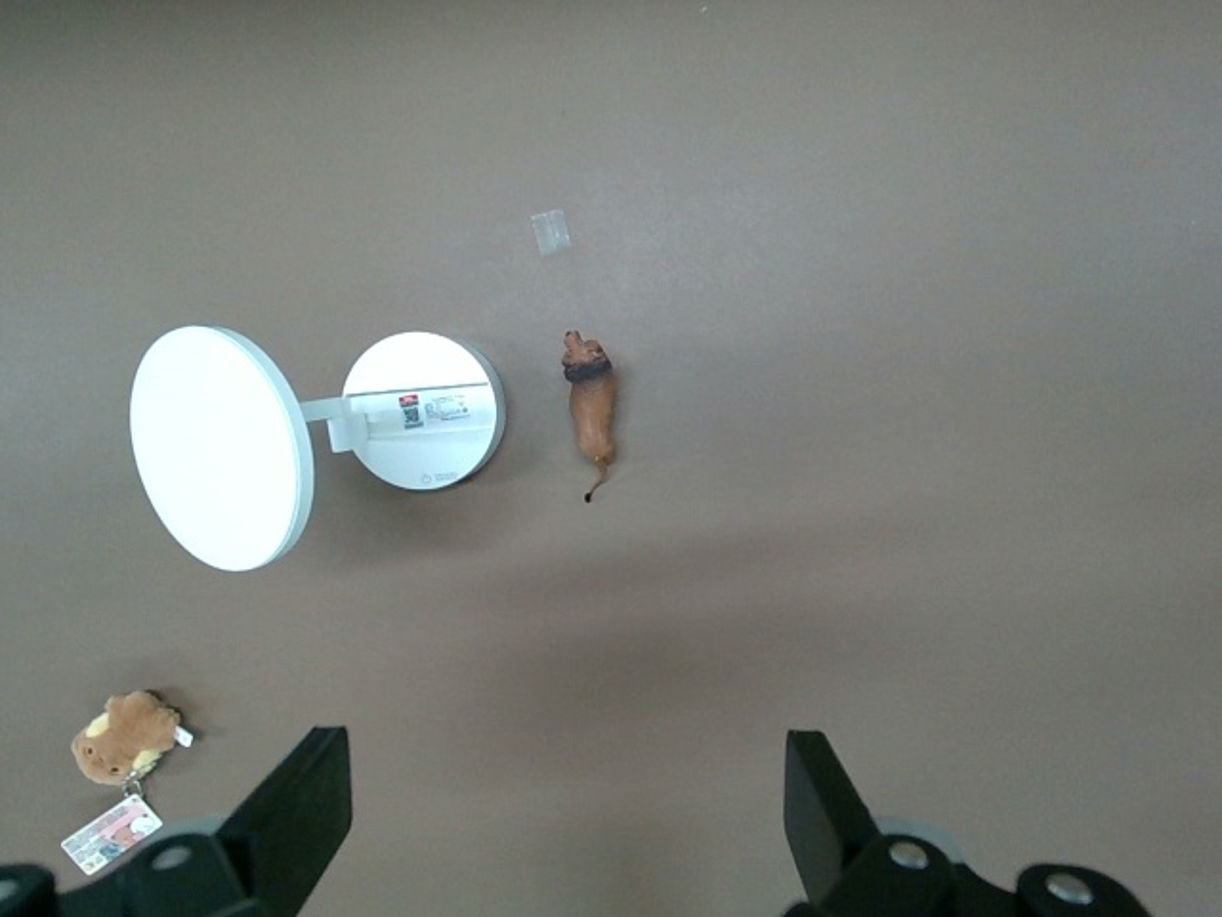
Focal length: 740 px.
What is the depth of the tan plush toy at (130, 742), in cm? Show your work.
True span ~ 5.7 cm
Edges: (101, 716), (153, 763)
Span in pixels = sqrt((153 - 101)**2 + (763 - 716)**2) = 70 px
Distance = focal length * true span / span in pixels = 740 * 5.7 / 70 = 60.3 cm
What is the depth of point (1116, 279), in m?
0.537
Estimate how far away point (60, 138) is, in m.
0.569
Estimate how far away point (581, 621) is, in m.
0.595
